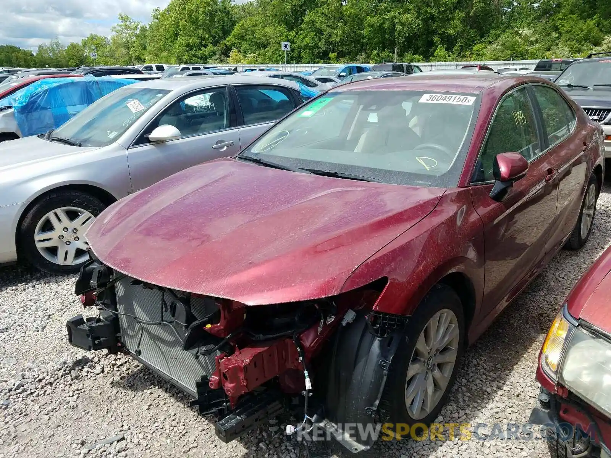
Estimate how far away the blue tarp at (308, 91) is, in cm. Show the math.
Endpoints: (297, 83), (318, 93)
Actual span ≈ 37.4 cm
Span in the image = sqrt((318 - 297)^2 + (93 - 83)^2) = 23 px
Focal length ≈ 470 px
Depth = focal length * actual span / span in the image = 470 * 37.4 / 23 = 764.3 cm
